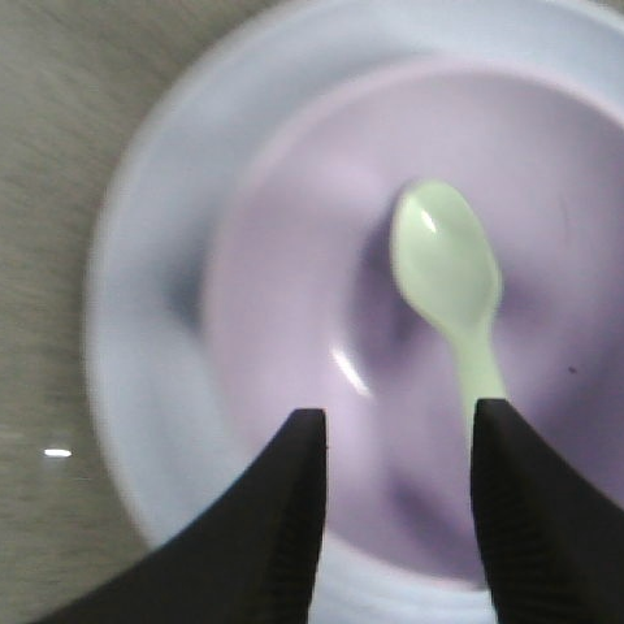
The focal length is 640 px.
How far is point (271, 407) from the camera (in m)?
0.19
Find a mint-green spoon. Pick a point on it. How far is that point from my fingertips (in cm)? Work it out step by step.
Where the fingertips would meet: at (399, 447), depth ≈ 12.0 cm
Mint-green spoon: at (446, 273), depth ≈ 20.3 cm
Forward = object depth - fingertip depth = 20.3 - 12.0 = 8.3 cm
Right of the fingertips ≈ 1.5 cm
Down from the fingertips ≈ -3.4 cm
Straight-line distance = √(forward² + right² + down²) = √(8.3² + 1.5² + (-3.4)²) = 9.1 cm
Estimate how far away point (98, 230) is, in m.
0.25
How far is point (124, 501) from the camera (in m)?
0.24
